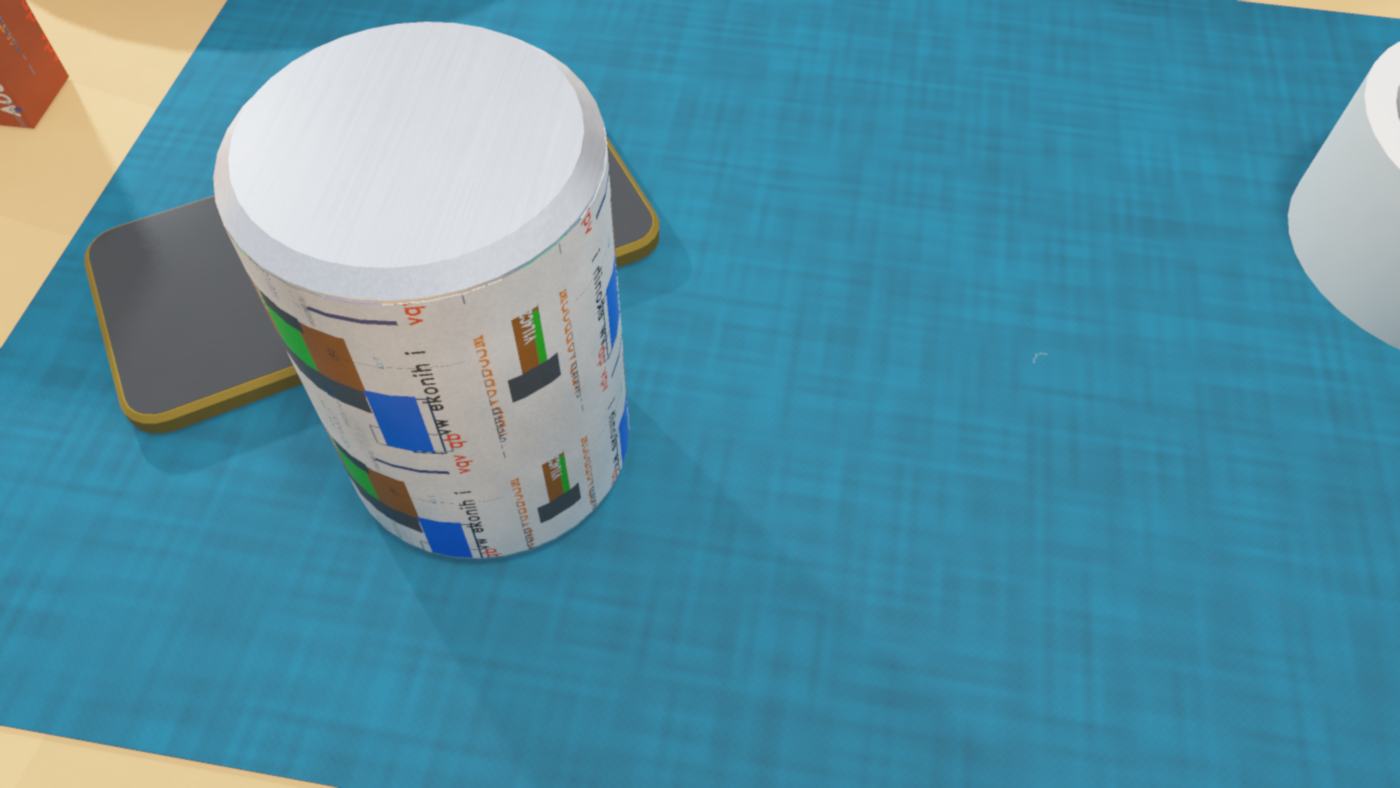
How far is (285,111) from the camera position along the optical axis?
0.214 m

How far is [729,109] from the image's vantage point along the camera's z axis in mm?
376

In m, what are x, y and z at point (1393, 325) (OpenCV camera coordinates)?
(0.197, -0.020, 0.318)

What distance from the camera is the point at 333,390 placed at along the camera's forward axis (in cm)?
22.5

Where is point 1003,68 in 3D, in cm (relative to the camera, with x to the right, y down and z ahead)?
(10.6, -11.3, 38.9)

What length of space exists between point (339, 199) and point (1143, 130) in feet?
0.912

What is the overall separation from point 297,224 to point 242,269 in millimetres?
141

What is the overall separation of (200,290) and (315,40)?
121 mm

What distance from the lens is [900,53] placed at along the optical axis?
393 millimetres

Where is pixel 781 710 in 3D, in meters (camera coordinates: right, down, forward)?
(0.019, 0.074, 0.261)

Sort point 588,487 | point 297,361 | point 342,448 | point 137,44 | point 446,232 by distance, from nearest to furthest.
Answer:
1. point 446,232
2. point 297,361
3. point 342,448
4. point 588,487
5. point 137,44

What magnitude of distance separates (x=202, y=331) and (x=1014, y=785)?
0.794ft

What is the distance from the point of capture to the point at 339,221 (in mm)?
198

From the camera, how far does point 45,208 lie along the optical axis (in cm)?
34.9

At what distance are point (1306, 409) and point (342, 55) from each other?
0.265 metres

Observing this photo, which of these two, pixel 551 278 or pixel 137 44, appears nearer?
pixel 551 278

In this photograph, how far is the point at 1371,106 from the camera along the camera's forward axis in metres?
0.309

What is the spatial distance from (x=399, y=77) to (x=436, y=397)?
0.208 feet

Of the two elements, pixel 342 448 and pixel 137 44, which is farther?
pixel 137 44

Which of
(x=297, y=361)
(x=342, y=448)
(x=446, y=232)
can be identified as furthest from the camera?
(x=342, y=448)

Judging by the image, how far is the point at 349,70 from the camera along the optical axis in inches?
8.69

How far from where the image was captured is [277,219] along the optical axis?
0.198 metres

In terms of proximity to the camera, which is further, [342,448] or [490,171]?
[342,448]
